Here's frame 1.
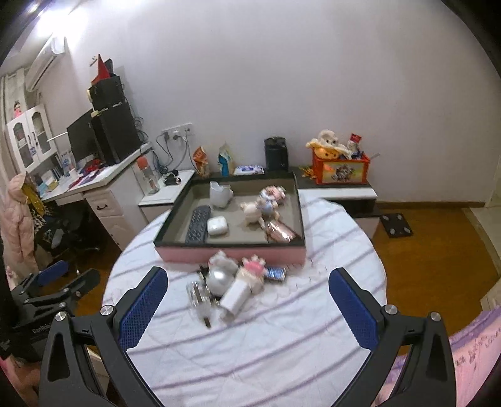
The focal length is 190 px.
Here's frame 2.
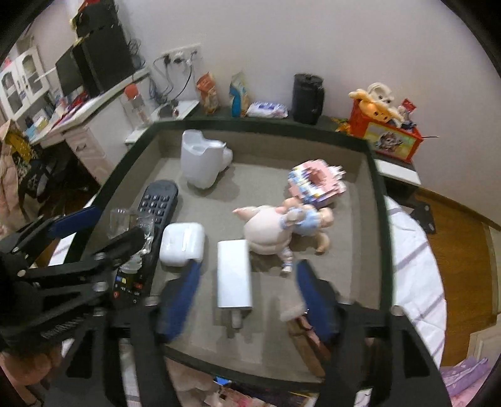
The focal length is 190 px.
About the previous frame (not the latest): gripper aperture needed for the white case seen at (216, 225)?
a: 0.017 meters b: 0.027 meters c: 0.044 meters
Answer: c
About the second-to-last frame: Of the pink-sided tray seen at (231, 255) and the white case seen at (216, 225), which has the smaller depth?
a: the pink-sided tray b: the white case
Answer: a
